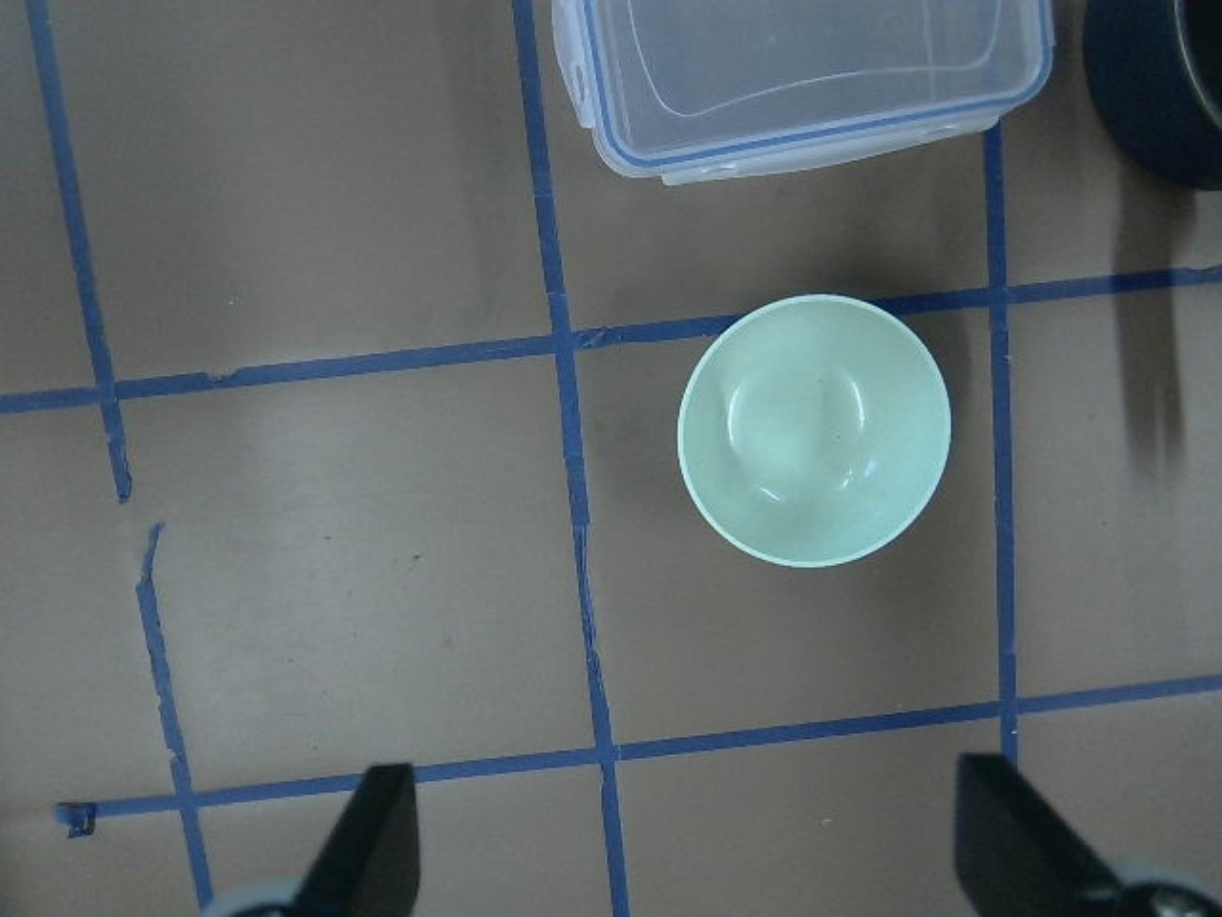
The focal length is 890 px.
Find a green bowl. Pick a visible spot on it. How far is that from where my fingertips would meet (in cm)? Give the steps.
Where the fingertips would meet: pixel (680, 778), depth ≈ 16.0 cm
Green bowl: pixel (816, 405), depth ≈ 48.7 cm
Ahead = object depth − fingertip depth = 48.7 − 16.0 = 32.7 cm
Right of the fingertips ≈ 9.8 cm
Down from the fingertips ≈ -8.6 cm
Total distance = √(ahead² + right² + down²) = √(32.7² + 9.8² + (-8.6)²) = 35.2 cm
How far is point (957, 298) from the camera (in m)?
0.48
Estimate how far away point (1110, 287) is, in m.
0.48
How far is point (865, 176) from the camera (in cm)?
47.1
